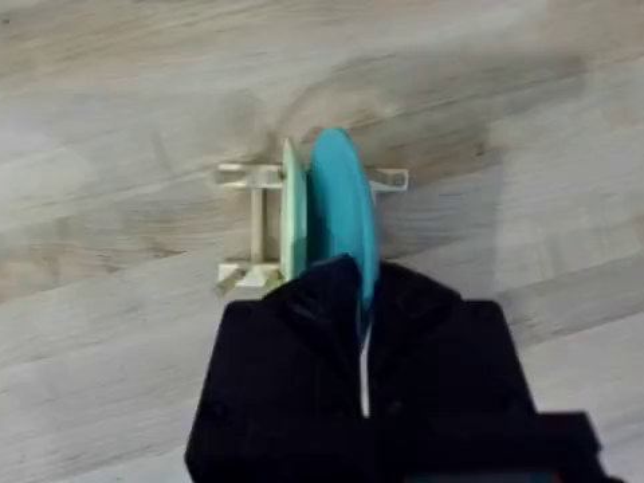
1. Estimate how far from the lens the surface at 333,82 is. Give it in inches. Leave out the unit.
13.2
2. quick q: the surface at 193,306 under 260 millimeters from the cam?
Nope.
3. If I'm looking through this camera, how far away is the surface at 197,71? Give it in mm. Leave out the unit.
336
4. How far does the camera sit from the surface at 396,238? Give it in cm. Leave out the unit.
34.8
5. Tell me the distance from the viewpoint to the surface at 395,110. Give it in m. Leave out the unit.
0.336
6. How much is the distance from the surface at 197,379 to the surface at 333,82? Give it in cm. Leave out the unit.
23.2
